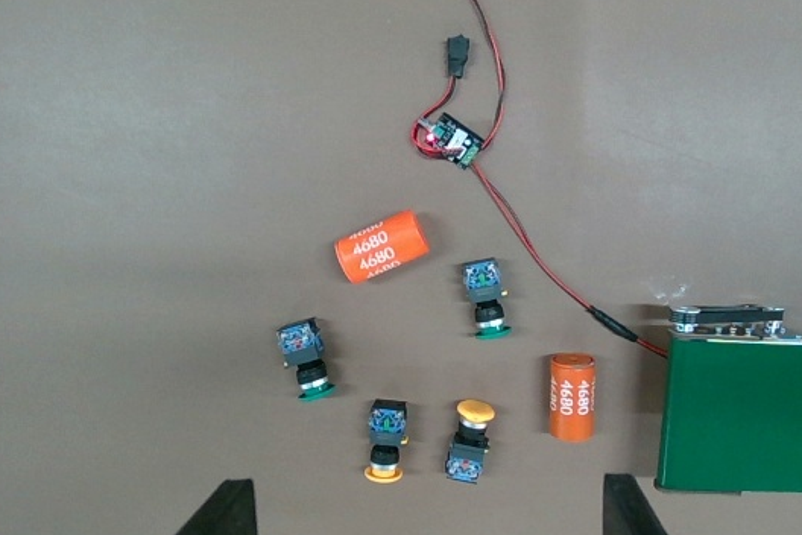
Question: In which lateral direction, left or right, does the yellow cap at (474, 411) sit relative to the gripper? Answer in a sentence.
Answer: The answer is right.

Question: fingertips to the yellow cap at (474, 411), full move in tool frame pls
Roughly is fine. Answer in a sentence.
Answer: Move 1cm right, 12cm down and 42cm forward.

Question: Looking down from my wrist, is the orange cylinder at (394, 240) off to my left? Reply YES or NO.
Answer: YES

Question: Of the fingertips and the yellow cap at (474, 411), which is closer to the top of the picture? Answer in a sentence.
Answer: The yellow cap at (474, 411) is nearer the top of the picture than the fingertips.

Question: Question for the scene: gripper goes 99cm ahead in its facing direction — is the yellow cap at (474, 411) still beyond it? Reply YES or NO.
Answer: NO

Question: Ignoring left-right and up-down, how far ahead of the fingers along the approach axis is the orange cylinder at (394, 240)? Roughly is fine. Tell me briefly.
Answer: Still 40cm.

